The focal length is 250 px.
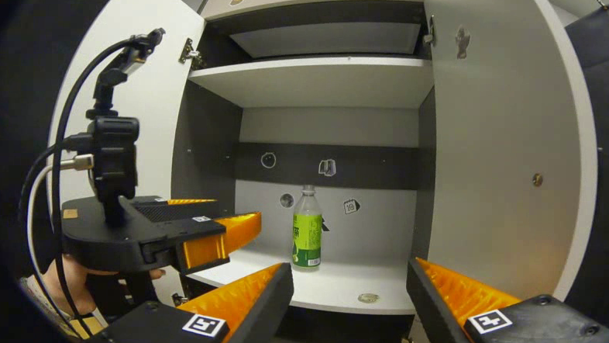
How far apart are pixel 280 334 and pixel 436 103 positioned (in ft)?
2.126

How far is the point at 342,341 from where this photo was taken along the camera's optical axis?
18.11 inches

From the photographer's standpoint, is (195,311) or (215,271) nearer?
(195,311)

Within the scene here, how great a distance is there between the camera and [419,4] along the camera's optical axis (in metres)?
0.327

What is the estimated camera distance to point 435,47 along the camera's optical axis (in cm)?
29.2

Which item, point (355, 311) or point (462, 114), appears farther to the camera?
point (355, 311)

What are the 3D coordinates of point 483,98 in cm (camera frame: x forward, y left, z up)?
(16.1, -15.0, 6.9)

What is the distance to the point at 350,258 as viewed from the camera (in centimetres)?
57.1

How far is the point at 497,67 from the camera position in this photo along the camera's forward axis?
130 millimetres

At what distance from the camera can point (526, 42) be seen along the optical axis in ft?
0.274

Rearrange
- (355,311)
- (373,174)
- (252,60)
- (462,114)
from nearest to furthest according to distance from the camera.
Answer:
(462,114) → (355,311) → (373,174) → (252,60)

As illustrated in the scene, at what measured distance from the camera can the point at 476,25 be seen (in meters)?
0.147

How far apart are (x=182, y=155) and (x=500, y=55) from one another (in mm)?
523

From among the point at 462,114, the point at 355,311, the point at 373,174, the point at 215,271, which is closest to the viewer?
the point at 462,114

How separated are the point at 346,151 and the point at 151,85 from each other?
453 millimetres

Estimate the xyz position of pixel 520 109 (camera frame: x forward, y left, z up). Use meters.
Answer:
(0.108, -0.136, 0.043)

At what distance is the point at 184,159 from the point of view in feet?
1.529

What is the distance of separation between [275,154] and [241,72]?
0.877ft

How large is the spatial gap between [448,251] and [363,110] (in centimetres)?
43.8

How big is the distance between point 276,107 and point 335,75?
25.5cm

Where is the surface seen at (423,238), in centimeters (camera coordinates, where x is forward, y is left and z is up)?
(42.6, -22.5, -15.3)

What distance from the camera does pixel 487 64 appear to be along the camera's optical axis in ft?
0.470

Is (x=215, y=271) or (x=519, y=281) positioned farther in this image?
(x=215, y=271)
